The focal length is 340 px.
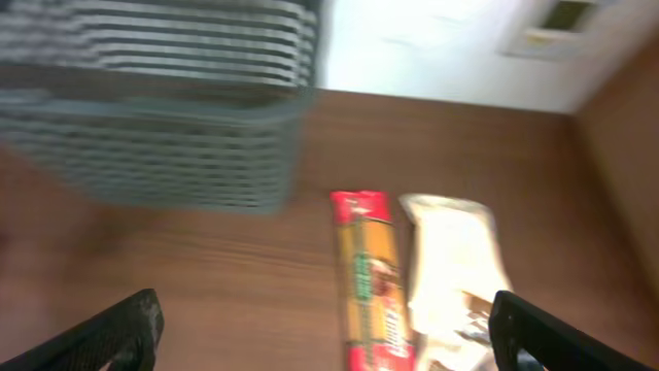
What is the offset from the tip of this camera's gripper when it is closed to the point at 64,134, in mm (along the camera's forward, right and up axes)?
(262, -282, 89)

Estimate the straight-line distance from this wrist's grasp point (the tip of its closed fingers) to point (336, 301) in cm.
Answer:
42.9

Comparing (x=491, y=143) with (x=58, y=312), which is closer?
(x=58, y=312)

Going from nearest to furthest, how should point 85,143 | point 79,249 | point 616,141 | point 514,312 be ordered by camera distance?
point 514,312 → point 85,143 → point 79,249 → point 616,141

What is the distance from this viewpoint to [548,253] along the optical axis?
56.7 cm

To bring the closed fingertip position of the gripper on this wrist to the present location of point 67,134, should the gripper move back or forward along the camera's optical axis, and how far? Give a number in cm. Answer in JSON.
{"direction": "forward", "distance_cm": 26.1}

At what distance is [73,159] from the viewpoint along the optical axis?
406 mm

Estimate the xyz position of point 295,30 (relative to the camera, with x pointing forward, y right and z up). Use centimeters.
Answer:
(54.1, -5.1, 25.0)

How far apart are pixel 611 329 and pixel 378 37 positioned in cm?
61.9

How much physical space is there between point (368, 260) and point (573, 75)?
59.3 cm

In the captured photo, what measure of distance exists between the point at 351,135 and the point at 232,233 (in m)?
0.305

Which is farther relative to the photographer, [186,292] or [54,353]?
[186,292]

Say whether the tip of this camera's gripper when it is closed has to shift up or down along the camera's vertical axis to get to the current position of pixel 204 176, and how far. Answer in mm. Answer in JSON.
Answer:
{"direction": "up", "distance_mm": 45}

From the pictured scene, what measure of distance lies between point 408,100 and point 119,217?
616mm

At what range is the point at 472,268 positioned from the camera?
0.518 metres

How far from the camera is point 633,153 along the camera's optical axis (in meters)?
0.613

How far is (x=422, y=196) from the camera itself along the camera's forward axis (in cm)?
60.3

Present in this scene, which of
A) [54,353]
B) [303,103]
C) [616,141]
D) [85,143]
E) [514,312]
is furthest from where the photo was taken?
[616,141]

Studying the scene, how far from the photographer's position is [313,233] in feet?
1.832

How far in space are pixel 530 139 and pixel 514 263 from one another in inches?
12.05

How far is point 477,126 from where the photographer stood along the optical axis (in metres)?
0.723

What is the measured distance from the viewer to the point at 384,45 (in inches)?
25.87

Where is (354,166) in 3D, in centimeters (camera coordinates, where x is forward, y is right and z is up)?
(64.1, 5.4, 3.5)

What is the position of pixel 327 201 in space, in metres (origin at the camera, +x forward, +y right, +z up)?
(0.593, 0.003, -0.030)

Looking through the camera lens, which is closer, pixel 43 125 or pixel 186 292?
pixel 43 125

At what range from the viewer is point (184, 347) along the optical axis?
17.82 inches

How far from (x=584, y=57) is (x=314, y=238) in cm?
62.6
